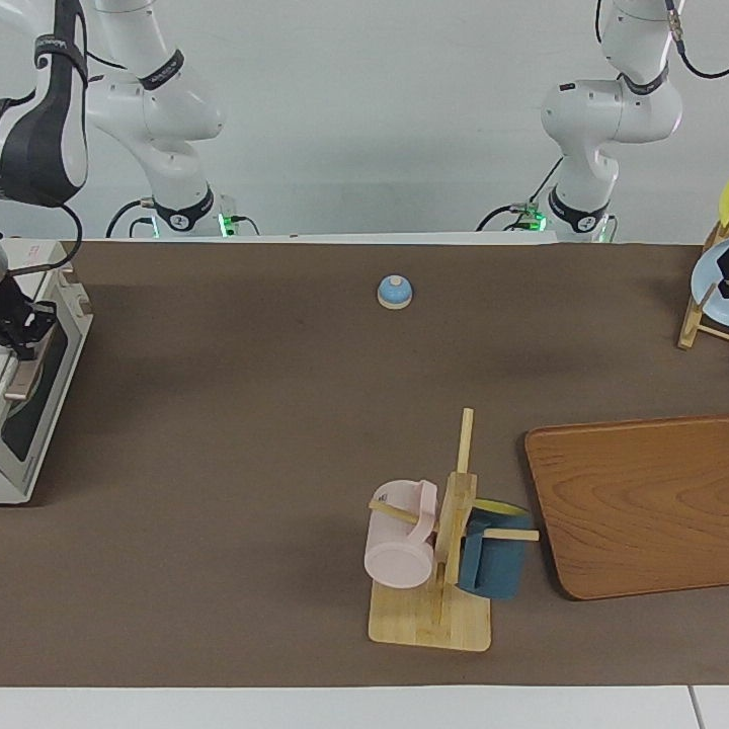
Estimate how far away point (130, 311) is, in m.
1.133
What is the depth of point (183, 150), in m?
1.201
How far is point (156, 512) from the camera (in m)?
0.912
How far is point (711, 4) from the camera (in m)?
1.496
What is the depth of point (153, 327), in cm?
111.2
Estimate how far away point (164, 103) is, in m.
1.067
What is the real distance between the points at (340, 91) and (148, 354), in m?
0.949
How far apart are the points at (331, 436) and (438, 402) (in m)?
0.188
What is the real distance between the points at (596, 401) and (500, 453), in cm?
19.4
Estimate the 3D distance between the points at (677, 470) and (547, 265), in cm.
45.8
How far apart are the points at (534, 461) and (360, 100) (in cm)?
114.7
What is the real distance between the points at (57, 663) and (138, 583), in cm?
12.8
